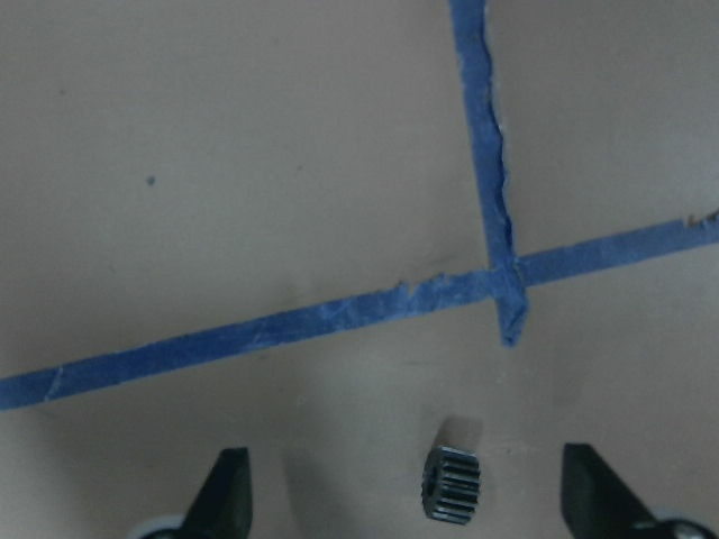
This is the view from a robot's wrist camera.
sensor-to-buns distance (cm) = no buns in this image
small dark gear (x, y) = 452,484
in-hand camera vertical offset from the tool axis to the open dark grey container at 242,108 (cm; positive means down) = not visible
